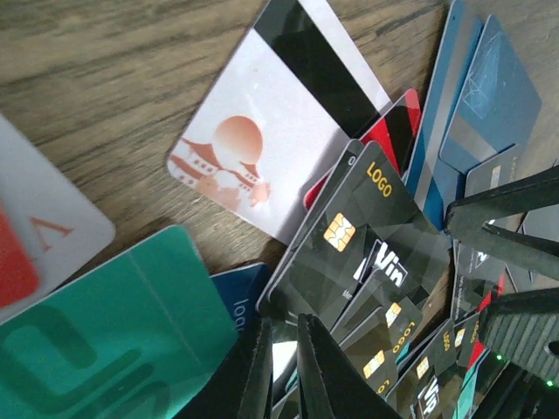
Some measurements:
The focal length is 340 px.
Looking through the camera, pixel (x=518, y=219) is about 8.2 inches away.
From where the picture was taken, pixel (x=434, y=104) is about 4.6 inches away.
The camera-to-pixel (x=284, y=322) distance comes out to 3.9 inches.
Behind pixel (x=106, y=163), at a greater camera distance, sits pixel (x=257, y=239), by 1.0 inches.
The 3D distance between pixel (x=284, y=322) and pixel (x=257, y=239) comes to 1.1 inches.
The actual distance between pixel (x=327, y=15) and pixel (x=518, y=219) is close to 7.5 inches.
